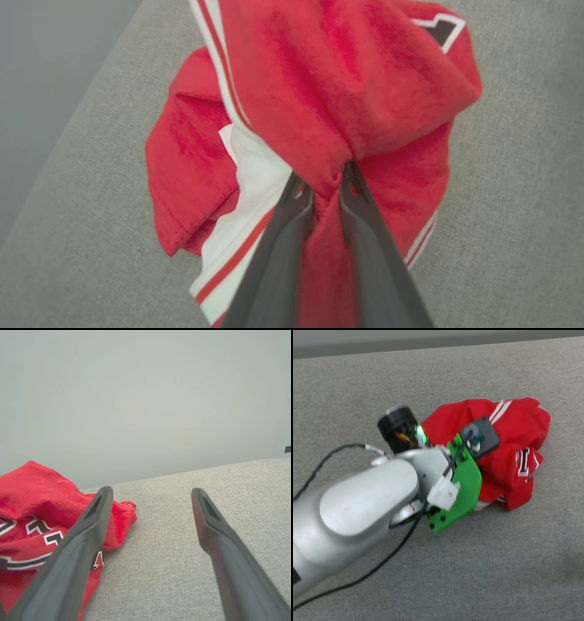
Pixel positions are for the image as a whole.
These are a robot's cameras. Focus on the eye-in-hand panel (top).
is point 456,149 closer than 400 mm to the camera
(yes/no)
yes

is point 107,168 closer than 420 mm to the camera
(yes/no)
yes

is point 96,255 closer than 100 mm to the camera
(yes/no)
no

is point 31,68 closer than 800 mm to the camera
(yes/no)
yes

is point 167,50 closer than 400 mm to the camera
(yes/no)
yes

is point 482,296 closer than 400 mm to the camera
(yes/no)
yes

